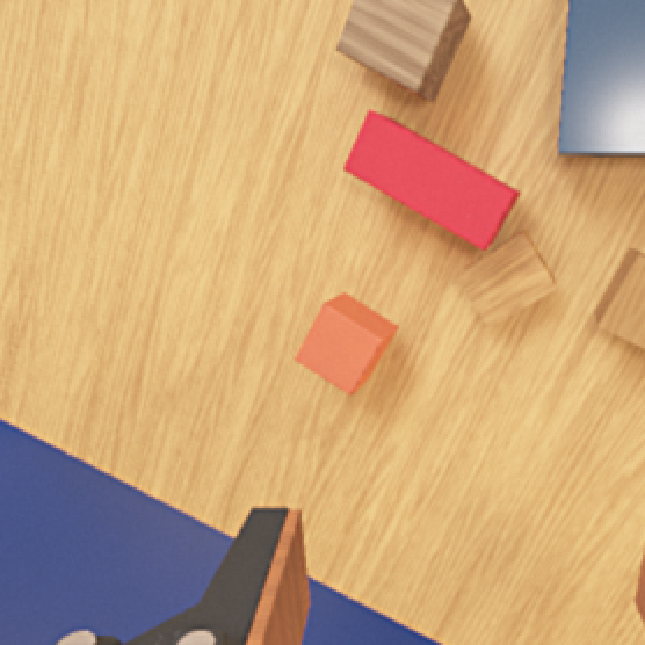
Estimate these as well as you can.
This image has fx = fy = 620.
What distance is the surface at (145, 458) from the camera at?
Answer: Approximately 53.3 centimeters.
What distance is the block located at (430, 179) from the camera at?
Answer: Approximately 35.3 centimeters.
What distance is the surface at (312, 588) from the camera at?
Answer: Approximately 134.1 centimeters.
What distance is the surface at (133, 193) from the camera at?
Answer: Approximately 48.3 centimeters.
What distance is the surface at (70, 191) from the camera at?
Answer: Approximately 50.1 centimeters.
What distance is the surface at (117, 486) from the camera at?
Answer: Approximately 146.1 centimeters.
